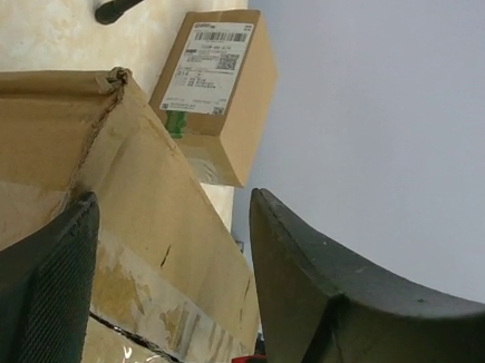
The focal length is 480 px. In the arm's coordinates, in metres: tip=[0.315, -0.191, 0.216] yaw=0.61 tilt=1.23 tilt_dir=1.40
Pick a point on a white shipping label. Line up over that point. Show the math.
White shipping label: at (197, 92)
Where the gripper would land: (102, 190)
Error right in the image ≈ 0.353 m
Error up in the image ≈ 0.017 m
Image right, in the arm's axes = (cos(yaw), sin(yaw)) = (cos(0.61), sin(0.61)) = (0.820, 0.573)
Image up, in the arm's axes = (-sin(yaw), cos(yaw)) = (-0.573, 0.820)
Move = error right * image right + error up * image up = 0.353 * (0.820, 0.573) + 0.017 * (-0.573, 0.820) = (0.280, 0.216) m
Target = tip + move = (0.315, -0.191) + (0.280, 0.216) = (0.595, 0.025) m
Length of the move = sqrt(0.280^2 + 0.216^2) = 0.354 m
Lined up before the move (within 0.02 m)? 0.354 >= 0.02, so no
